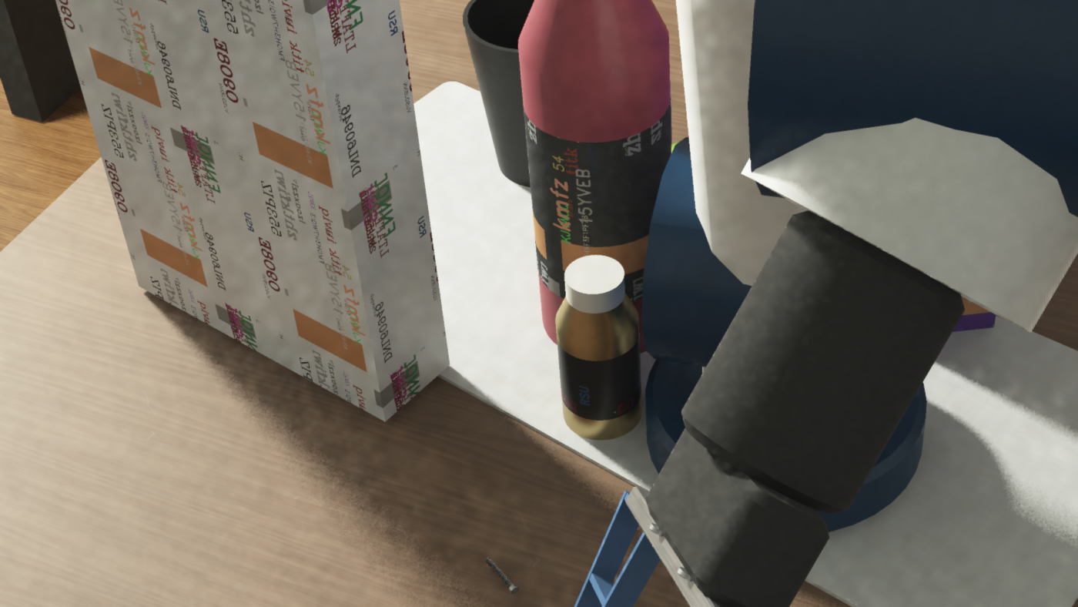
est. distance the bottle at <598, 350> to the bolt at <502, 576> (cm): 12.3
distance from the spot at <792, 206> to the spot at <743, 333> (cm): 29.8
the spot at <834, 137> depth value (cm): 41.4
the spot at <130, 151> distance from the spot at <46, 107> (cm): 199.8
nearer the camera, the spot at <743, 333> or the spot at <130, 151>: spot at <743, 333>
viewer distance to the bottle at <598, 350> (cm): 87.2
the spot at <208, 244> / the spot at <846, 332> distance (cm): 58.6
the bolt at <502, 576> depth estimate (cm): 84.9
